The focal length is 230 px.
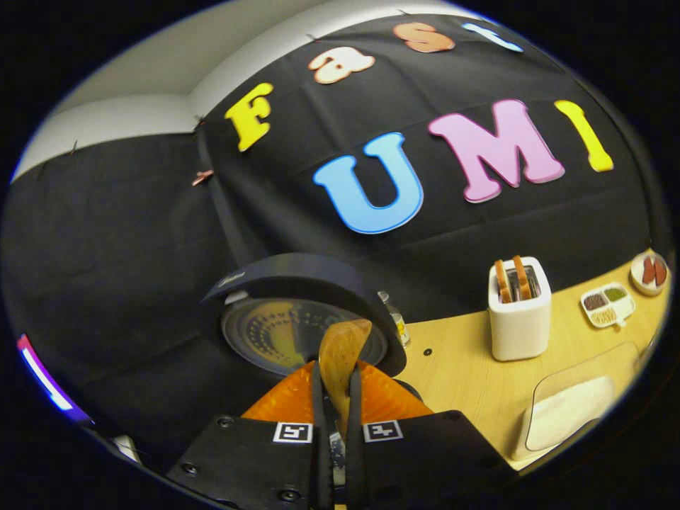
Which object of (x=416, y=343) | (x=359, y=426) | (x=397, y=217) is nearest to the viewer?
(x=359, y=426)

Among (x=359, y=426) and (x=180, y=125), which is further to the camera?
(x=180, y=125)

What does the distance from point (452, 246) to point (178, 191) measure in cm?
107.1

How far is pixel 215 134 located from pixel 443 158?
3.121 ft

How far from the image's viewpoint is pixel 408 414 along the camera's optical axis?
0.070 m

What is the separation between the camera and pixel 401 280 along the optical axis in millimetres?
701

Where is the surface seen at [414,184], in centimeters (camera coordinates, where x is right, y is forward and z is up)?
(21.4, 60.2, 23.1)

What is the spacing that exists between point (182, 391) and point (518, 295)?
1.315 metres

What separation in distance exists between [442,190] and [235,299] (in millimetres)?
605

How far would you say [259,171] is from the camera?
767mm

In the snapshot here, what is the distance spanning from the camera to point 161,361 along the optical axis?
0.675m

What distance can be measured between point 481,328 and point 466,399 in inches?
9.87

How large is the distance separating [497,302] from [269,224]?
720mm

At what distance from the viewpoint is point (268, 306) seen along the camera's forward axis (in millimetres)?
204

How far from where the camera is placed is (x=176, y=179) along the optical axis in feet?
2.487

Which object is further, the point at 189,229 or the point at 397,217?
the point at 189,229

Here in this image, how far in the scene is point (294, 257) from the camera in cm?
19.0

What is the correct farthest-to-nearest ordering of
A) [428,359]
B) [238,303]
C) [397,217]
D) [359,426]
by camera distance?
1. [397,217]
2. [428,359]
3. [238,303]
4. [359,426]

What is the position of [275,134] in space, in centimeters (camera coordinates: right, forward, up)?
(-23.6, 71.5, 51.2)

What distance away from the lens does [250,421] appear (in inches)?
2.29

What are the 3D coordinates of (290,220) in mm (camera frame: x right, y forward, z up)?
(-170, 754, 134)

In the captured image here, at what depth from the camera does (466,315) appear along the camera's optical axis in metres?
0.573

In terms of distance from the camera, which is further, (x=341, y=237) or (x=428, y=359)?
(x=341, y=237)
